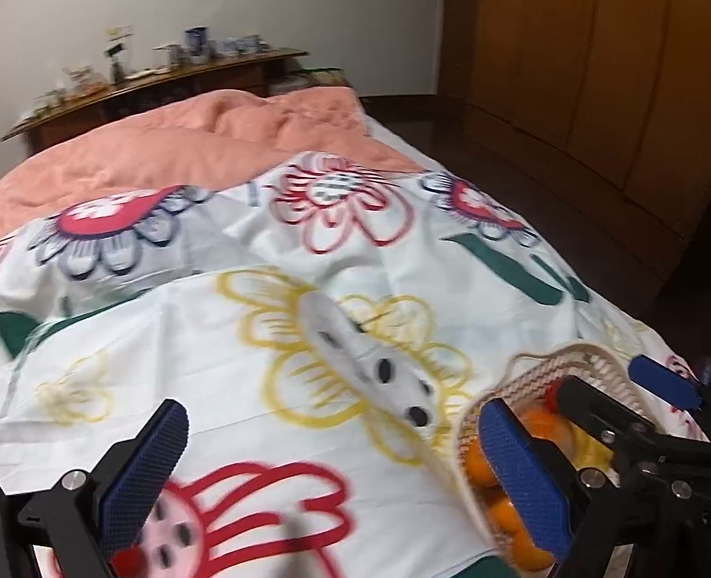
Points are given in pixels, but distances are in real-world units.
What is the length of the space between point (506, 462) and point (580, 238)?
1869 millimetres

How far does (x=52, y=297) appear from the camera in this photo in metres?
0.273

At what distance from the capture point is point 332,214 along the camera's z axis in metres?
0.421

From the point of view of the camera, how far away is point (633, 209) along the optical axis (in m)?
1.265

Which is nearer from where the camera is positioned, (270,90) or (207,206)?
(207,206)

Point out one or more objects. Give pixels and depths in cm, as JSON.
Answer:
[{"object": "pink quilt", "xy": [169, 151], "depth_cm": 57.8}, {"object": "basket", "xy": [571, 358], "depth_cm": 25.6}, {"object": "wooden shelf", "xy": [157, 86], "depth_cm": 171.7}, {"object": "loose red tomato", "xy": [130, 562], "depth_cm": 11.3}]

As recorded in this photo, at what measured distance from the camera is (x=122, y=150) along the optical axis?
1.967 ft

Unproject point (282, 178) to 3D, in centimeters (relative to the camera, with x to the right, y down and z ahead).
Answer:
(-9.5, -14.5, 45.8)

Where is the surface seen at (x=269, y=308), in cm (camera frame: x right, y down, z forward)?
(-5.9, 1.3, 24.7)

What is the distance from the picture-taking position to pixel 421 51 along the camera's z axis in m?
2.698

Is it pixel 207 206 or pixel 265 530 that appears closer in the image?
pixel 265 530

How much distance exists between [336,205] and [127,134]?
0.570 metres

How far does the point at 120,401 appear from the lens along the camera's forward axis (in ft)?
0.592

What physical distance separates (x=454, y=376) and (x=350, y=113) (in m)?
1.004

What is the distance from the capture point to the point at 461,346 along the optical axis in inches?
12.72

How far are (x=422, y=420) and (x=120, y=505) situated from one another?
0.254m

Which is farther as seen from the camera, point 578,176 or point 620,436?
point 578,176

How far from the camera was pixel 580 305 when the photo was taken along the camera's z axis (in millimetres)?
386
